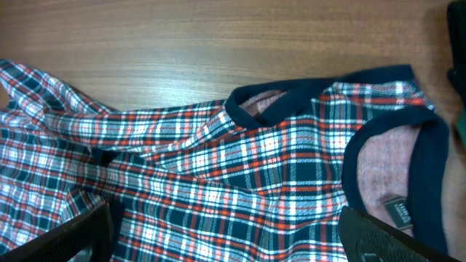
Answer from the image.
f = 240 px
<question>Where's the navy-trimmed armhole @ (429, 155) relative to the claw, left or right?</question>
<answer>right</answer>
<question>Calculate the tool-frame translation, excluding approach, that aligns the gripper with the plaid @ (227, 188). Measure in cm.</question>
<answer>0.5 cm left and 12.5 cm down</answer>
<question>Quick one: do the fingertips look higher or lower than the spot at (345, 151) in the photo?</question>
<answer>lower</answer>
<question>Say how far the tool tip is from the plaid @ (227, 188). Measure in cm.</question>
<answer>~21.5 cm</answer>
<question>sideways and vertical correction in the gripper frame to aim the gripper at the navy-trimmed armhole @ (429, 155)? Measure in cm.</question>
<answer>19.4 cm right and 4.6 cm down</answer>
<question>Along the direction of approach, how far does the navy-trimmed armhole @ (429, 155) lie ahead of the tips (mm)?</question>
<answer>~128 mm</answer>
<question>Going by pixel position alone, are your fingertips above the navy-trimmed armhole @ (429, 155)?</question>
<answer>no</answer>
